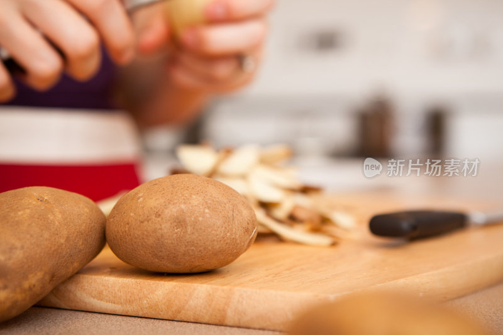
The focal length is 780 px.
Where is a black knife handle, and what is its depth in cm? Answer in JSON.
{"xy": [417, 223], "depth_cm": 74.8}
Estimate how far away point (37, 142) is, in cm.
101.7
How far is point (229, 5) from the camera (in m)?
0.89
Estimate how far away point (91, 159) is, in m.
1.06
